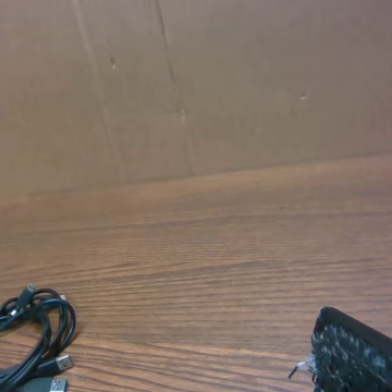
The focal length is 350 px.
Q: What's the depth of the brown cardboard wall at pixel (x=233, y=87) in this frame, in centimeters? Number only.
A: 58
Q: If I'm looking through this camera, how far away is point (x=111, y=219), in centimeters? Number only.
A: 56
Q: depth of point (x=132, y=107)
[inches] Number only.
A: 25
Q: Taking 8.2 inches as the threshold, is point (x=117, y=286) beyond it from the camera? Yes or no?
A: Yes.
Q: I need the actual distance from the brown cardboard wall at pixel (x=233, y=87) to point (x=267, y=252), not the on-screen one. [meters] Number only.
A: 0.29
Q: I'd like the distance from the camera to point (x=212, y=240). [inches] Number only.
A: 18
